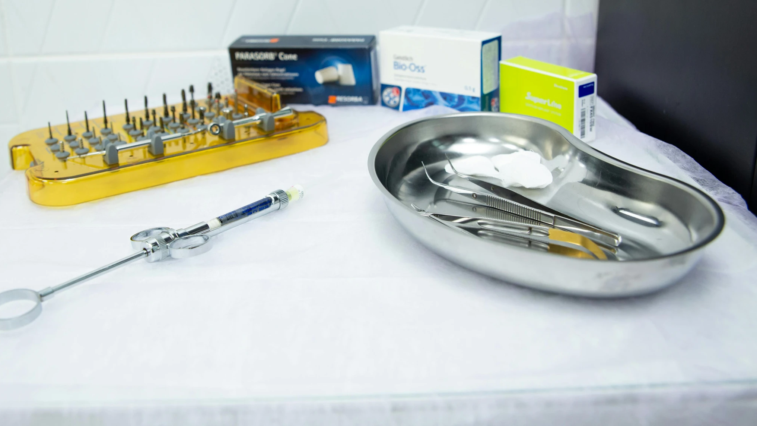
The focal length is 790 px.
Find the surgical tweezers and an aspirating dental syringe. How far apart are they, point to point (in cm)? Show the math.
Surgical tweezers: pixel (526, 207), depth ≈ 47.6 cm
Aspirating dental syringe: pixel (148, 250), depth ≈ 45.6 cm
Gap in the image plane ≈ 22.6 cm
Depth gap = 47.6 − 45.6 = 2.0 cm
Straight-line distance = √(gap in the image plane² + depth gap²) = √(22.6² + 2.0²) = 22.7 cm
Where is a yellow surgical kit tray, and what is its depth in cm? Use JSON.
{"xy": [162, 142], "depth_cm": 57.4}
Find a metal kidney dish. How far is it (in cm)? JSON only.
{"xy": [573, 191], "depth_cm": 50.3}
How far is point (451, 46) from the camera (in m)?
0.641
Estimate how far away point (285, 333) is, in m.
0.401
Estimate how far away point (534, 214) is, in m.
0.474
